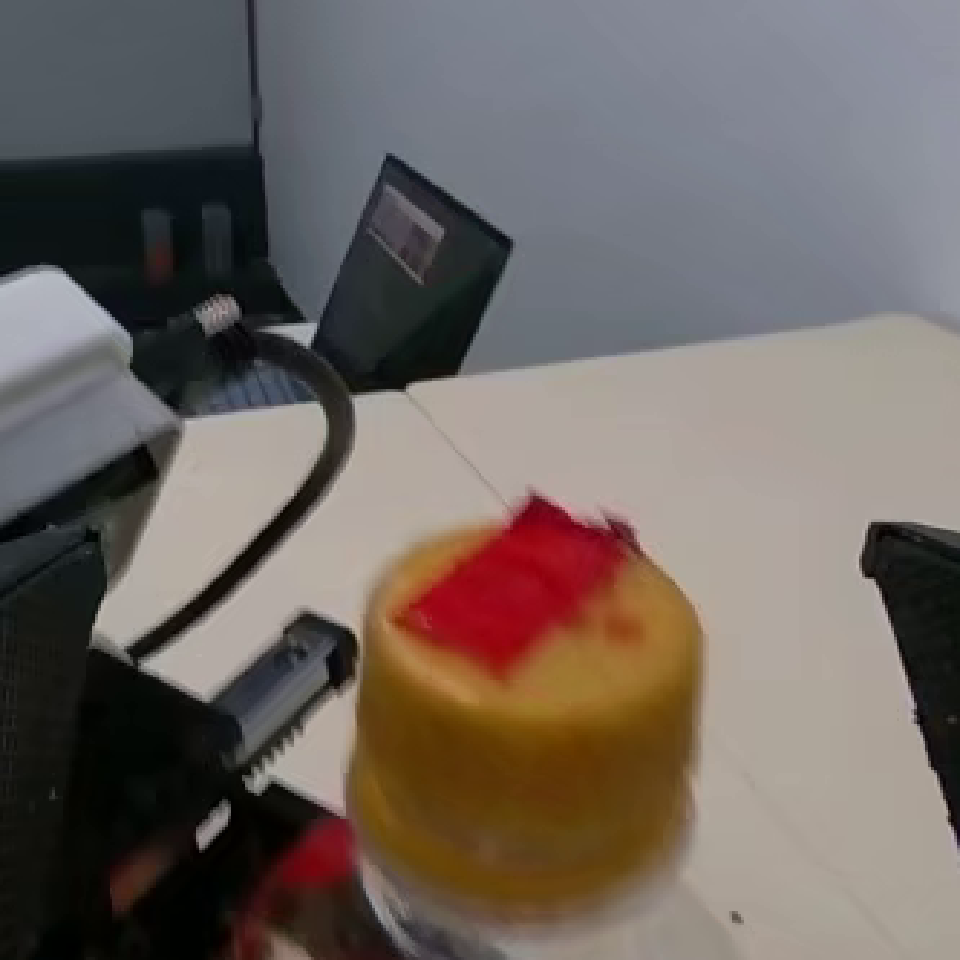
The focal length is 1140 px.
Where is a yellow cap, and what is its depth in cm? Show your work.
Location: (523, 788)
Edge pixels: (360, 705), (692, 742)
Span in pixels = sqrt((692 - 360)^2 + (742 - 705)^2) = 334 px
Physical span: about 2.8 cm
Depth = focal length * physical span / span in pixels = 1140 * 2.8 / 334 = 9.6 cm
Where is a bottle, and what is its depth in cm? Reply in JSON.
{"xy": [549, 701], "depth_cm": 8.9}
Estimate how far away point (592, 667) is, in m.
0.09
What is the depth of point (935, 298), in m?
0.80
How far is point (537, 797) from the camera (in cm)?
8.7
